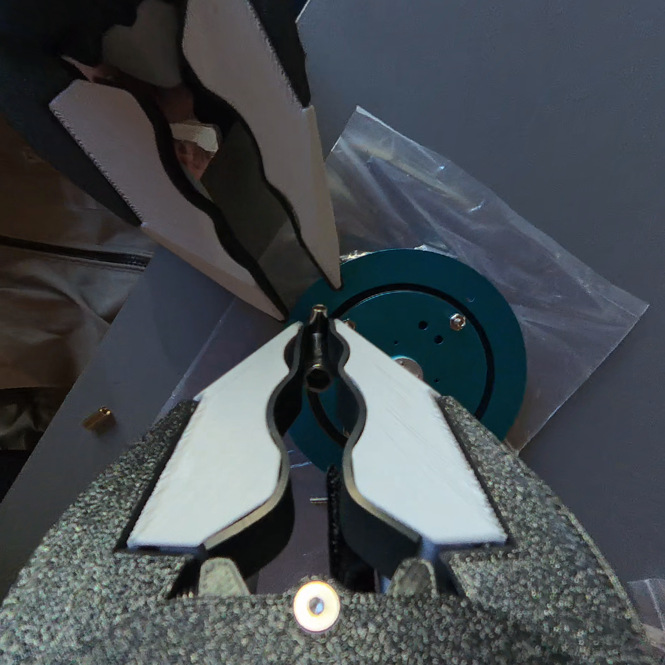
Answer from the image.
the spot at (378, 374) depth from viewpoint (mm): 103
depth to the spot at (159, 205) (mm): 133
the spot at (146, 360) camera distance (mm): 205
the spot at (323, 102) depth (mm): 193
